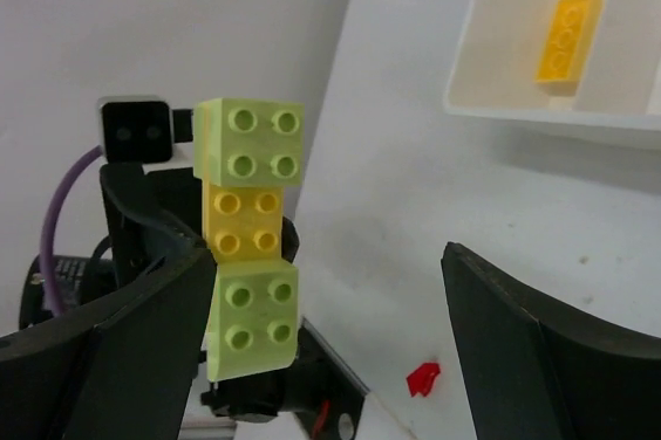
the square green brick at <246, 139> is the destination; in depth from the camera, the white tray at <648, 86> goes closer
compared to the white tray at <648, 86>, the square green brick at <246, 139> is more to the left in this shot.
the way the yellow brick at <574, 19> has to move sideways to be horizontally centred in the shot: left.
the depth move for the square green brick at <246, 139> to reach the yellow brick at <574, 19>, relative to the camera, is farther
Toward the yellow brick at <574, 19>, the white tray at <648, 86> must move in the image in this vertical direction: up.
